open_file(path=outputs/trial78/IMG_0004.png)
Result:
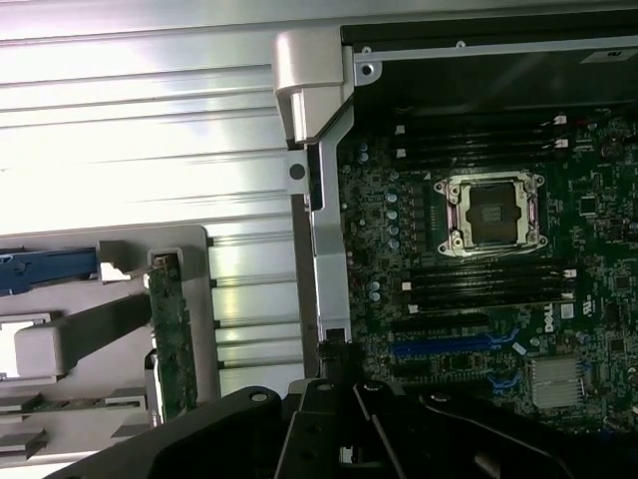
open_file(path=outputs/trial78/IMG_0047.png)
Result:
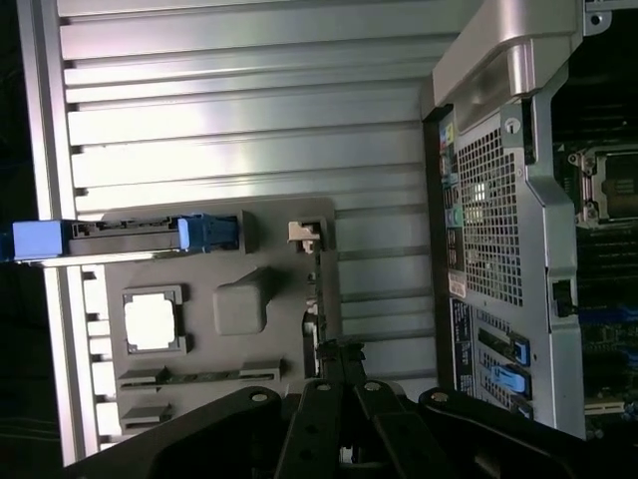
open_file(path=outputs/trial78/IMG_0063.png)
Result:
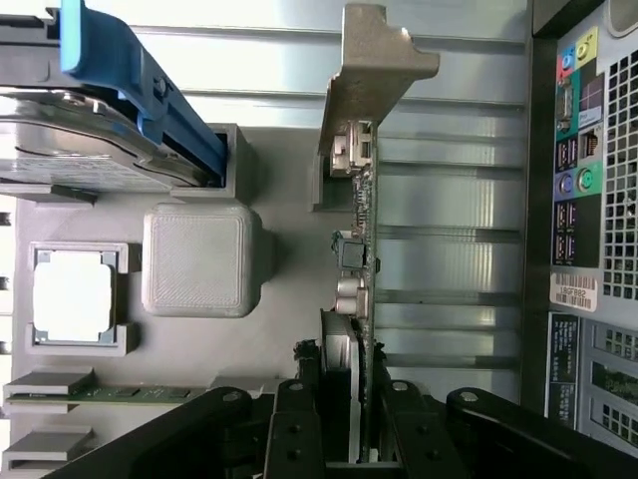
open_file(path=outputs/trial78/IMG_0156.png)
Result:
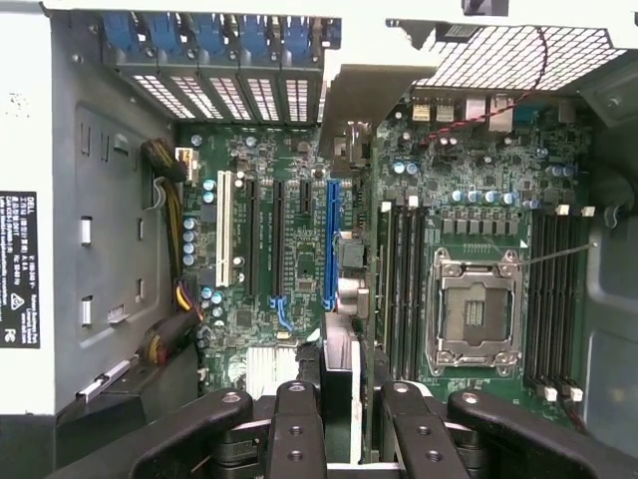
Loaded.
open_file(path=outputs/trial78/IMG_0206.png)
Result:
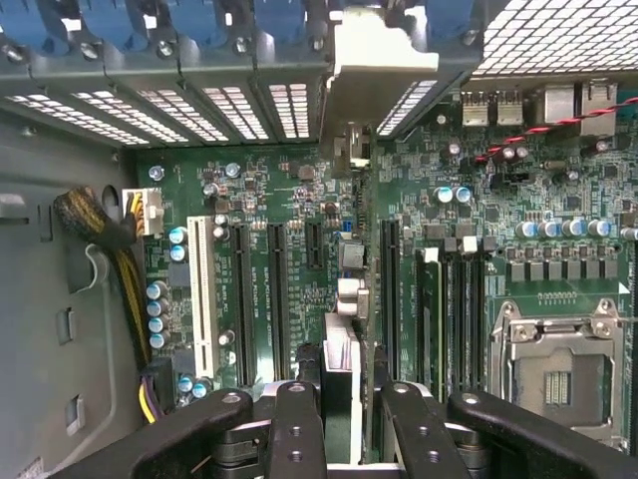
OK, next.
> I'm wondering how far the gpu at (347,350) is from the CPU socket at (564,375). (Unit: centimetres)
Looks like 16.5 cm.
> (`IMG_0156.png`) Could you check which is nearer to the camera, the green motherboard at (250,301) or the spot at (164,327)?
The spot at (164,327) is in front.
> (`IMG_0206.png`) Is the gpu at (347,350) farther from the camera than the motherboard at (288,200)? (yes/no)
no
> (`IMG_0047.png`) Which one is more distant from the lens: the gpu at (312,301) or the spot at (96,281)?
The spot at (96,281), by depth.
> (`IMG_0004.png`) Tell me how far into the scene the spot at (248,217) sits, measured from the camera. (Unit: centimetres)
It's about 37.1 cm away.
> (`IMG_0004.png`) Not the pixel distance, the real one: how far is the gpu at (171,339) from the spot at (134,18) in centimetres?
approx 29.9 cm
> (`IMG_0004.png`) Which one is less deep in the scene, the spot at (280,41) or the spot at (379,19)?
The spot at (280,41), I think.
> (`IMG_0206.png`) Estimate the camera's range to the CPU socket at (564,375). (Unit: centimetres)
Maybe 22.0 cm.
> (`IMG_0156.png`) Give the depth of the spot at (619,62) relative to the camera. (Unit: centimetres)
Estimated at 22.0 cm.
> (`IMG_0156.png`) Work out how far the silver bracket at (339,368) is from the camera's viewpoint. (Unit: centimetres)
About 12.1 cm from the camera.
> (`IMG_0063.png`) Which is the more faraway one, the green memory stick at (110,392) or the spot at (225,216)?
The green memory stick at (110,392) sits farther back.
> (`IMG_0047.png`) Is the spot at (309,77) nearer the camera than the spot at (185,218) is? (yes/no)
no
